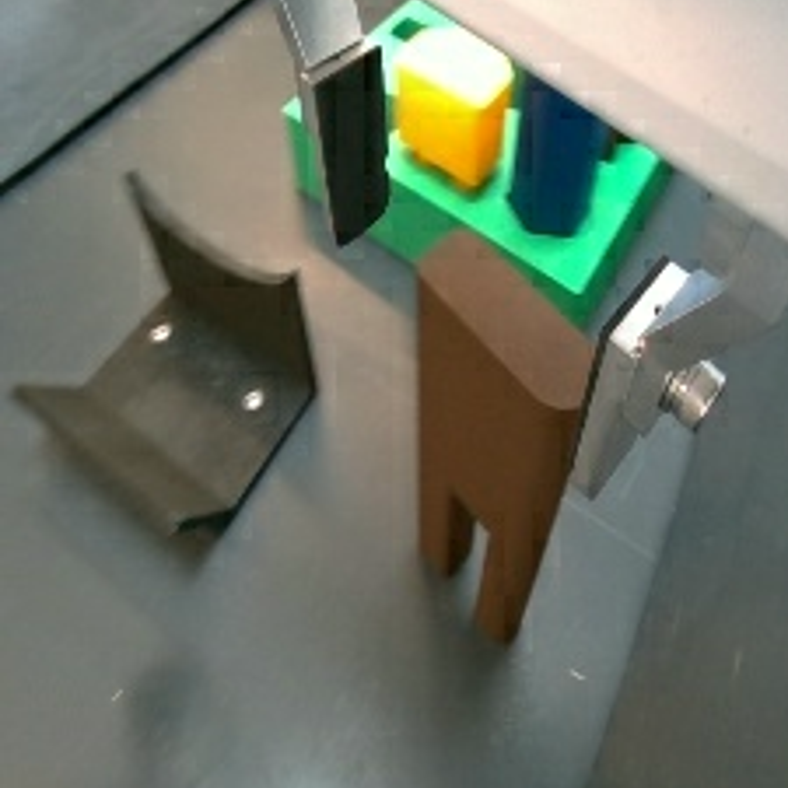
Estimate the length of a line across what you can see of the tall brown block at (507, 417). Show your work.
Real span ≈ 14.9 cm
Opposite edges: (505, 263), (510, 638)
Span in pixels = √((510 − 505)² + (638 − 263)²) = 375 px
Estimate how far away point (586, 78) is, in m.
0.078
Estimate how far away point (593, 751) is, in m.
0.252
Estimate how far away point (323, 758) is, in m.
0.249
